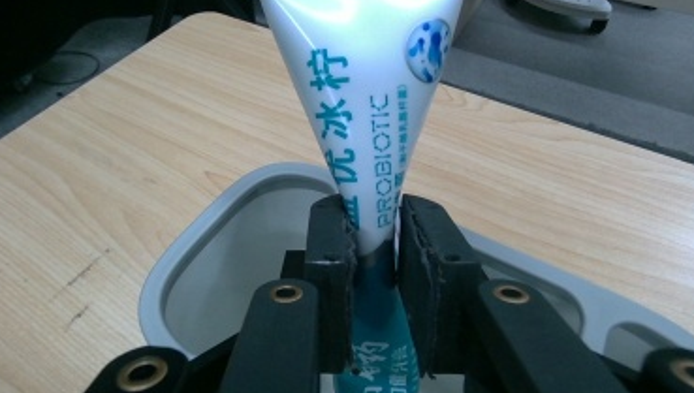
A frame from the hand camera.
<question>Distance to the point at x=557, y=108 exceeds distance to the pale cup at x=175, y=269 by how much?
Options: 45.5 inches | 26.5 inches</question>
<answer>45.5 inches</answer>
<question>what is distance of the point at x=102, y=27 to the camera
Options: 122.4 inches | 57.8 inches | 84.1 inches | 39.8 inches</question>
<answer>57.8 inches</answer>
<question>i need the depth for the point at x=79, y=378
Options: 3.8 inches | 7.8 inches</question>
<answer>7.8 inches</answer>
